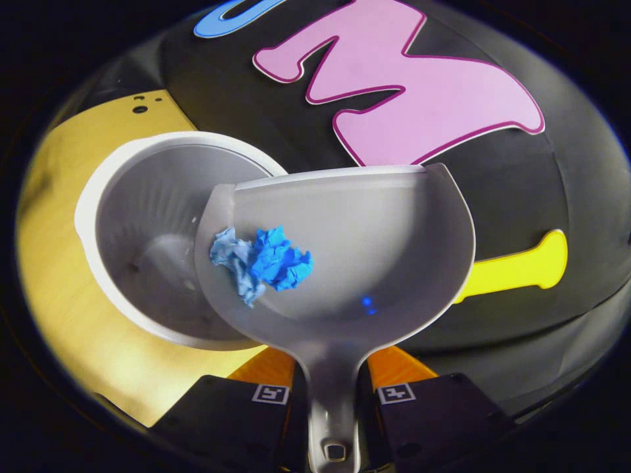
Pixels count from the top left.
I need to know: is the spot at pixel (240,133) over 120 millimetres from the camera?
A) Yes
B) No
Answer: A) Yes
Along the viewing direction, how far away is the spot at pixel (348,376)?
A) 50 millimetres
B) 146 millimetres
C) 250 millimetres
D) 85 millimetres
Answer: D) 85 millimetres
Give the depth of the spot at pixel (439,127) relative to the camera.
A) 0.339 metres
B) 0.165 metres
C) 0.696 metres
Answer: B) 0.165 metres
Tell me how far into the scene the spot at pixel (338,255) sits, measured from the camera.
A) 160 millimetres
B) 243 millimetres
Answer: A) 160 millimetres
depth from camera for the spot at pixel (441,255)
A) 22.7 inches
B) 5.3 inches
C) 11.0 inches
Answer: B) 5.3 inches
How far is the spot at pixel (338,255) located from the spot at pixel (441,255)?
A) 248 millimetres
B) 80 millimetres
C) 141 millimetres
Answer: B) 80 millimetres
